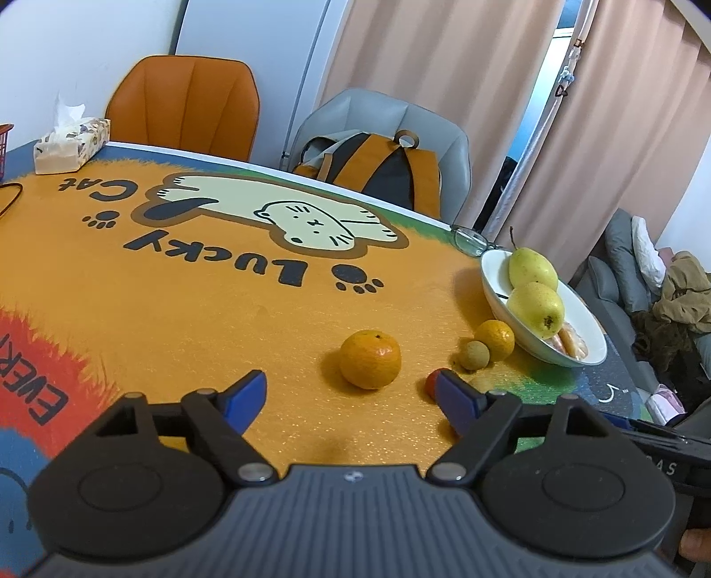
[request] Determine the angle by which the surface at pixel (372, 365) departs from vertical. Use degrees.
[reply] ~33 degrees
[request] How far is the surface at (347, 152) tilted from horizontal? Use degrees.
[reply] ~30 degrees
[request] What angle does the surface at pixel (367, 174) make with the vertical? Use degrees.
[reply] ~54 degrees
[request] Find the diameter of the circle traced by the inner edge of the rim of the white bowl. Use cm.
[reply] ~19.6 centimeters
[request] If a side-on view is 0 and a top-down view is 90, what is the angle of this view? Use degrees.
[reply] ~35 degrees
